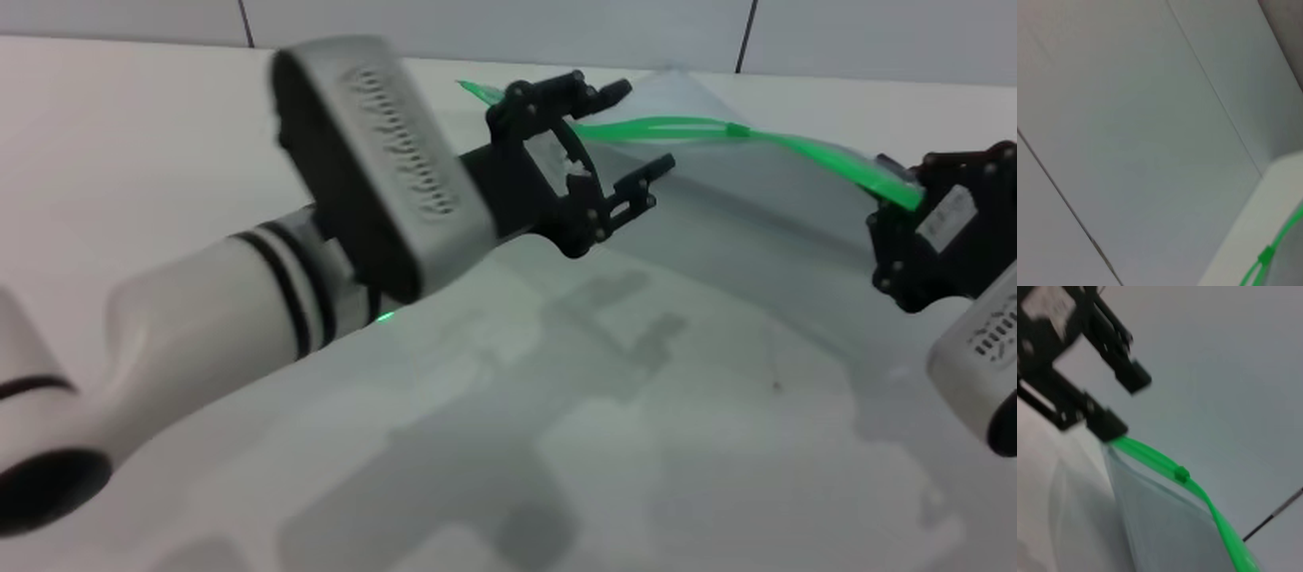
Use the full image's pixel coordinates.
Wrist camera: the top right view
Operator: How far does pixel (1171, 11) lie from the point of view of this shot? Roughly is fine.
Robot: Roughly 615 millimeters.
Operator: Estimate, in the real 3D scene, the distance from pixel (1138, 21) to pixel (1208, 160). Roughly is fine.
Robot: Close to 244 millimeters.
Operator: How long would a straight line from pixel (1171, 11) to pixel (1206, 179) be? Roughly is fine.
Robot: Roughly 288 millimeters.
Operator: Tell me the distance from the camera to pixel (1208, 160). Roughly is fine.
Robot: Estimated at 593 millimeters.
